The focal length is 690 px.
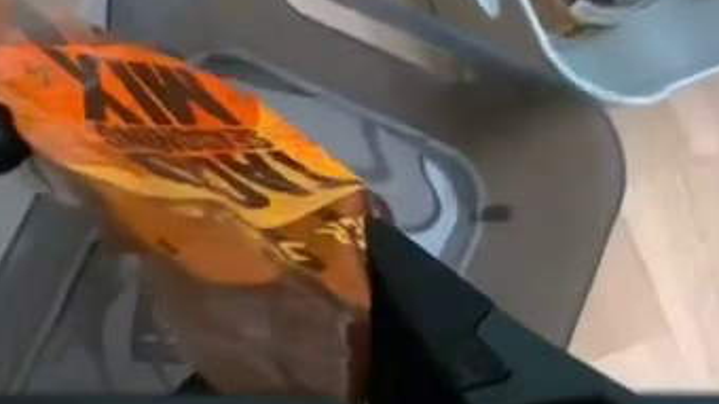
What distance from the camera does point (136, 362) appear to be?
9.22 inches

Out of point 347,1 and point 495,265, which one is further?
point 495,265

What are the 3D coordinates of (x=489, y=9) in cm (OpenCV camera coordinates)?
(3.9, -5.9, 21.1)

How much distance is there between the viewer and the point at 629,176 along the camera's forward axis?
263 mm

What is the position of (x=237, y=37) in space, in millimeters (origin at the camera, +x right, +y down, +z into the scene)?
(-43, -58, 232)

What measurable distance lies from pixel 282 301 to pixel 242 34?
17.4cm

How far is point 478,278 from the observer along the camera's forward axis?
0.824 feet

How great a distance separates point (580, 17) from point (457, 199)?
0.247 ft

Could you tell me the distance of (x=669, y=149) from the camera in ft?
0.871

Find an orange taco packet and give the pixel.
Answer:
(178,185)

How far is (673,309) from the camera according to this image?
26.0 cm

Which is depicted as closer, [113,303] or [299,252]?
[299,252]

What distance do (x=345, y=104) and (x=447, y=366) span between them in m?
0.193

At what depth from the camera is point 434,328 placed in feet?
0.234

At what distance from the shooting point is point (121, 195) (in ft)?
0.236

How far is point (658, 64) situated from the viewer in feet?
0.867

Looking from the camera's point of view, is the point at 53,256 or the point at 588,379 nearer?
the point at 588,379

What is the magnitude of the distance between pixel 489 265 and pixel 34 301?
0.159 metres
